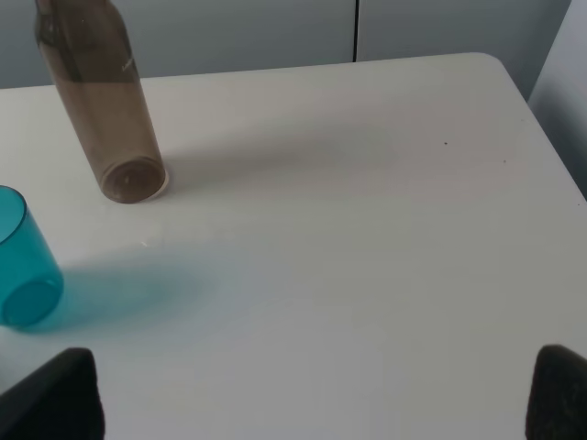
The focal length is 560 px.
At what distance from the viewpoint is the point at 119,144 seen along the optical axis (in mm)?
450

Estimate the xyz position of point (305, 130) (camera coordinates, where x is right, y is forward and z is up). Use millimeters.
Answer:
(11, 562, 91)

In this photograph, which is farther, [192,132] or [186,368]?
[192,132]

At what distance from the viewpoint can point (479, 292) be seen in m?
0.429

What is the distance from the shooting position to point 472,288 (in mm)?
433

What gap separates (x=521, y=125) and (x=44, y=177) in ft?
1.517

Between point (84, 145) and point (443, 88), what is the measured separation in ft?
1.211

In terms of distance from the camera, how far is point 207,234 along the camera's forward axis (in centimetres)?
47.5

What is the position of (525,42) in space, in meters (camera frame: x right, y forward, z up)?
(0.297, 0.730, 0.231)

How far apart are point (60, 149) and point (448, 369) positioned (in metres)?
0.408

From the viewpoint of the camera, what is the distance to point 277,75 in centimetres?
62.5

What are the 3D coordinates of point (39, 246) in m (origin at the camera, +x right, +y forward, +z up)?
(-0.179, 0.396, -0.017)

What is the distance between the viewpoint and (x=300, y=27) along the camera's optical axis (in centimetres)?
72.0

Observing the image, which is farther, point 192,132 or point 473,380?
point 192,132

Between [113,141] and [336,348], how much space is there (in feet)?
0.777

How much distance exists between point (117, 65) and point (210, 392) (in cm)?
23.9

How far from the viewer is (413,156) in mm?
534

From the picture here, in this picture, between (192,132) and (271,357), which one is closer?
(271,357)

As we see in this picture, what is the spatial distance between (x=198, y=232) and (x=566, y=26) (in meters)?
0.508

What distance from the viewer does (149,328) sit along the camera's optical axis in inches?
16.52

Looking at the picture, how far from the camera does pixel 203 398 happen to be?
38.2cm
